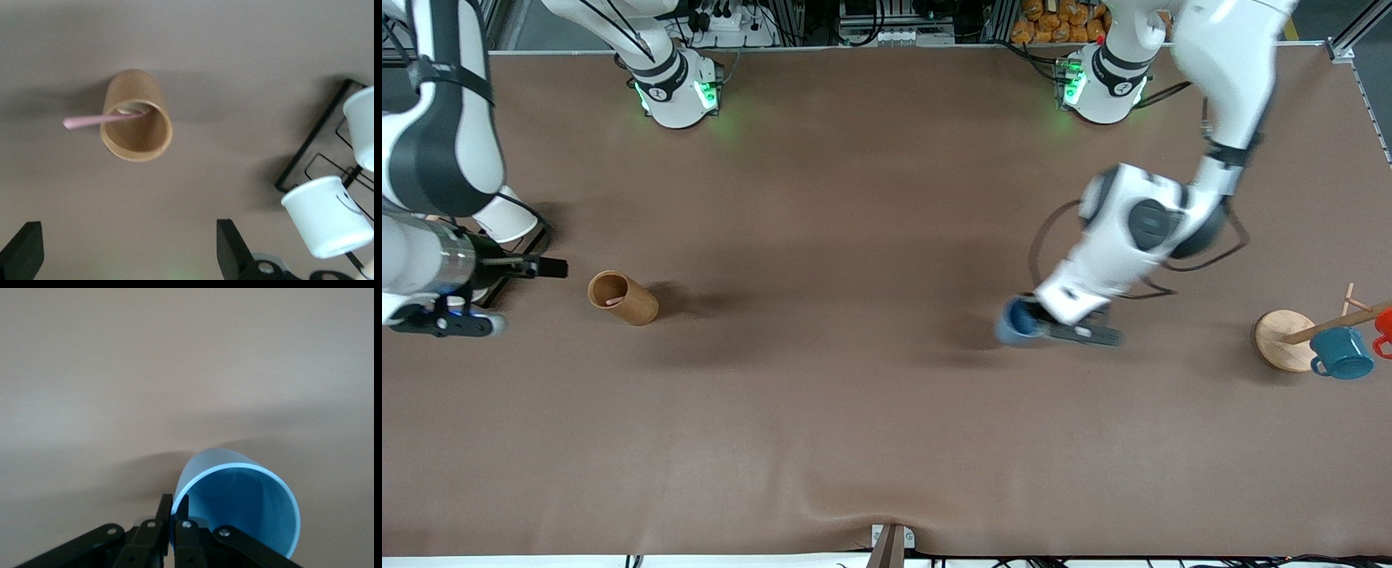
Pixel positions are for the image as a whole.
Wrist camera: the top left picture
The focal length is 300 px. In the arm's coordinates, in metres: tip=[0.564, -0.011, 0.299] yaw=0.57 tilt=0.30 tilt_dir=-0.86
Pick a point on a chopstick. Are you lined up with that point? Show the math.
Chopstick: at (94, 120)
Spot straight below the gripper: (131, 76)
Error right in the picture ≈ -0.036 m
Error up in the picture ≈ 0.004 m
Picture right, in the arm's axes = (cos(yaw), sin(yaw)) = (cos(0.57), sin(0.57)) = (0.842, 0.540)
Picture up, in the arm's axes = (-sin(yaw), cos(yaw)) = (-0.540, 0.842)
Move = error right × picture right + error up × picture up = -0.036 × (0.842, 0.540) + 0.004 × (-0.540, 0.842) = (-0.032, -0.016) m
New position = tip + move = (0.564, -0.011) + (-0.032, -0.016) = (0.532, -0.027) m
Length of the move = √((-0.032)² + (-0.016)²) = 0.036 m
Lined up (within 0.02 m)? 0.036 ≥ 0.02, so no
